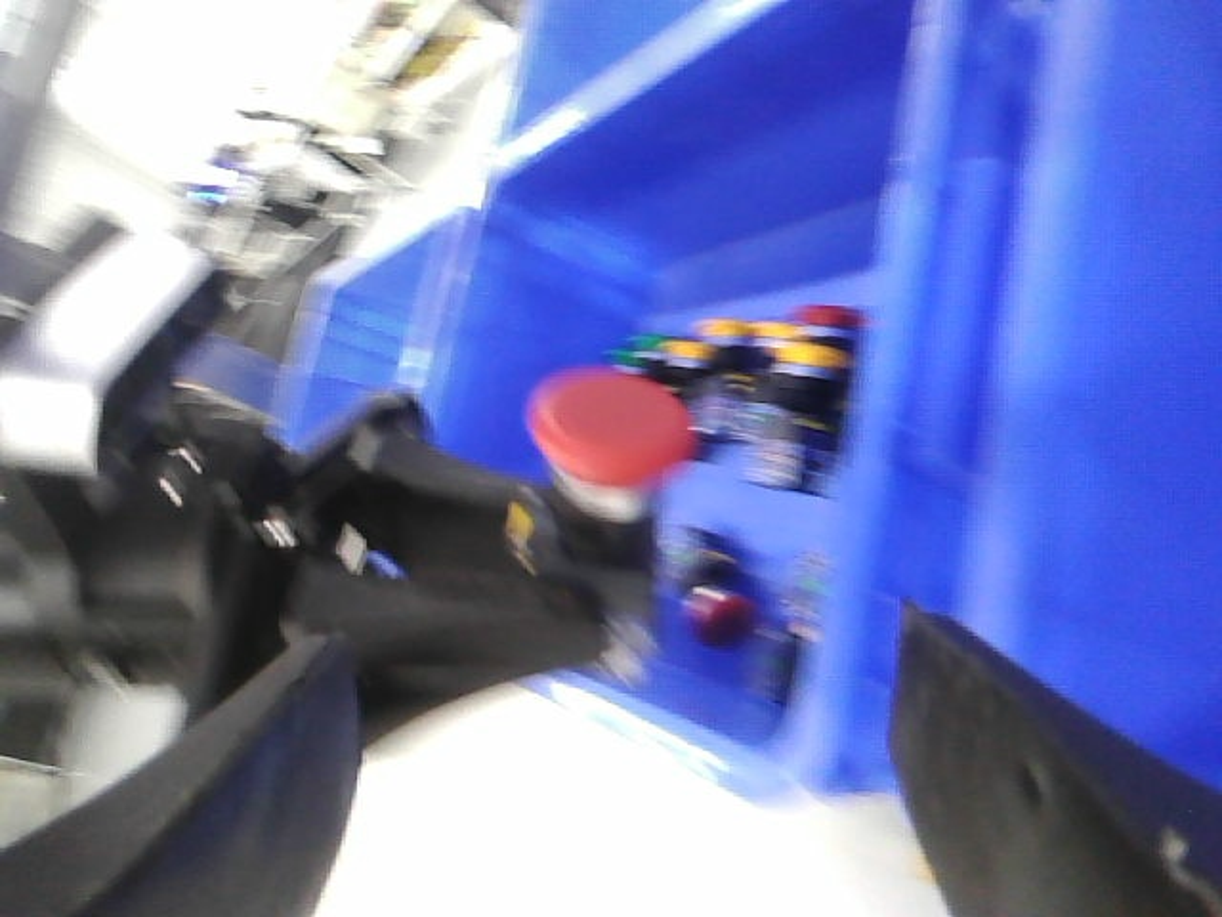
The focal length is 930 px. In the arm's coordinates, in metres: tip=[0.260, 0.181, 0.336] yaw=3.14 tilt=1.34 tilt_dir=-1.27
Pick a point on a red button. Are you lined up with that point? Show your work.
Red button: pixel (608, 428)
Where the gripper would land, going straight down: right of the picture
Offset right in the picture ≈ -0.029 m
Offset up in the picture ≈ 0.089 m
Picture right, in the arm's axes = (cos(yaw), sin(yaw)) = (cos(3.14), sin(3.14)) = (-1.000, 0.002)
Picture up, in the arm's axes = (-sin(yaw), cos(yaw)) = (-0.002, -1.000)
Move = offset right · picture right + offset up · picture up = -0.029 · (-1.000, 0.002) + 0.089 · (-0.002, -1.000) = (0.029, -0.089) m
Goal = tip + move = (0.260, 0.181) + (0.029, -0.089) = (0.289, 0.092) m
Length of the move = √(0.029² + (-0.089)²) = 0.094 m
Lined up (within 0.02 m)? 0.094 ≥ 0.02, so no
